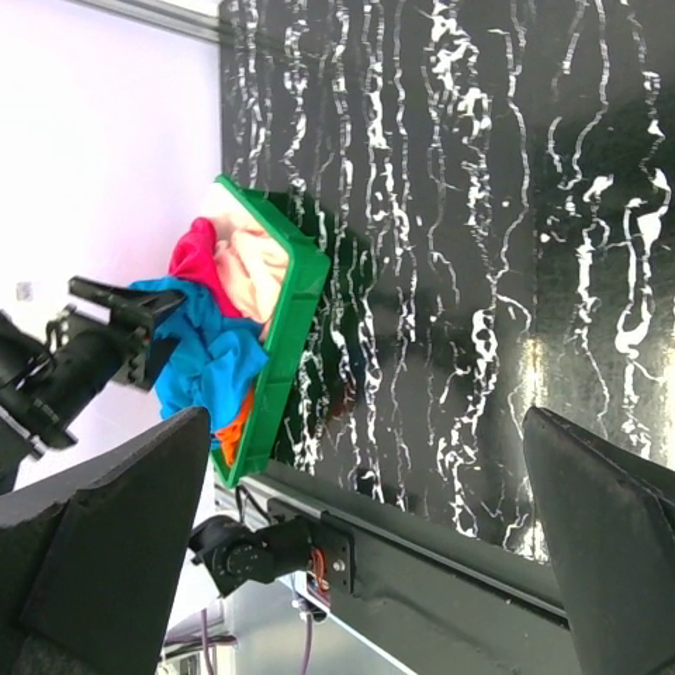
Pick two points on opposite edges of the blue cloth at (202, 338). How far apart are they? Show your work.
Real span ~ 18.2 cm
Opposite edges: (189, 281), (224, 425)
Span in pixels = sqrt((224 - 189)**2 + (425 - 281)**2) = 148 px
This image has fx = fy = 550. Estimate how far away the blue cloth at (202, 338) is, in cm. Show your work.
Depth = focal length * real span / span in pixels = 550 * 18.2 / 148 = 67.6 cm
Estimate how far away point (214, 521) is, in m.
0.664
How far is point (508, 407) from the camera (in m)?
0.455
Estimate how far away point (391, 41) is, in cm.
54.9
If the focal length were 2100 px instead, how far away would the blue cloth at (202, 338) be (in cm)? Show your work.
Depth = focal length * real span / span in pixels = 2100 * 18.2 / 148 = 258.2 cm
